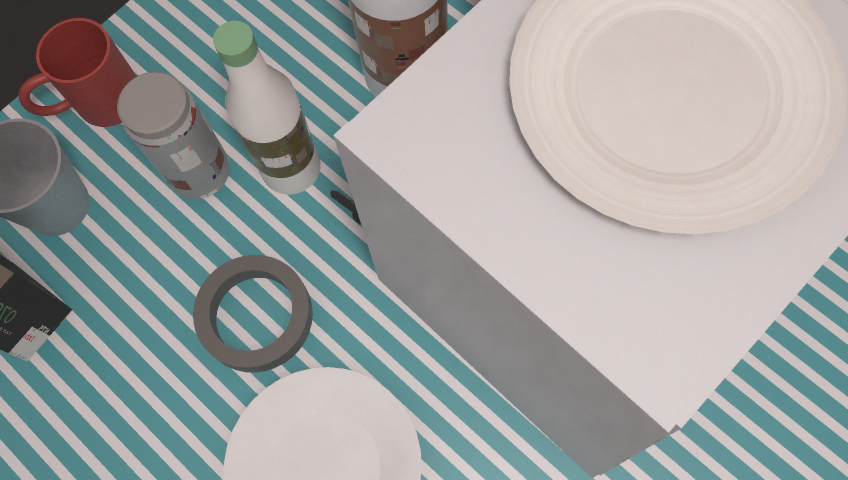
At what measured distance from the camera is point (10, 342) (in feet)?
2.538

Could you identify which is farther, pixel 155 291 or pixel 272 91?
pixel 155 291

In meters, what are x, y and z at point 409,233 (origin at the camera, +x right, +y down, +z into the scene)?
(-0.010, -0.004, 0.586)

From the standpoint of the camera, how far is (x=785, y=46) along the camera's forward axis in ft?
1.766

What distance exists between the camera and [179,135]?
2.448 ft

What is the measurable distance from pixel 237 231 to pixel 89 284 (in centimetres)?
14.9

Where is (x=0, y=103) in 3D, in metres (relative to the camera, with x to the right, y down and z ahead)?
(-0.860, -0.277, 1.779)

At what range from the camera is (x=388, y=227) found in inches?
24.47

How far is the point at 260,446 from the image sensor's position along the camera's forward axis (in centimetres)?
77.0

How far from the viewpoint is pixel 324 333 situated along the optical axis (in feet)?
2.663

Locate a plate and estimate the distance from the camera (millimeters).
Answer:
[679, 106], 535 millimeters

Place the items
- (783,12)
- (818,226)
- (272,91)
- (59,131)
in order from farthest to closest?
(59,131) > (272,91) > (783,12) > (818,226)

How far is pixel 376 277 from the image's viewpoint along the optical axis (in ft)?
2.716

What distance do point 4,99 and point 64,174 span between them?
115.0 cm

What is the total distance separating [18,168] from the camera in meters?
0.841

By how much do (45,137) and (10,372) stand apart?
0.723 ft

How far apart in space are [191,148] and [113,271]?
161 mm

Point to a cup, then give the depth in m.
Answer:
(32, 175), 0.859 m

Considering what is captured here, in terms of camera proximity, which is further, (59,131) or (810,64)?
(59,131)
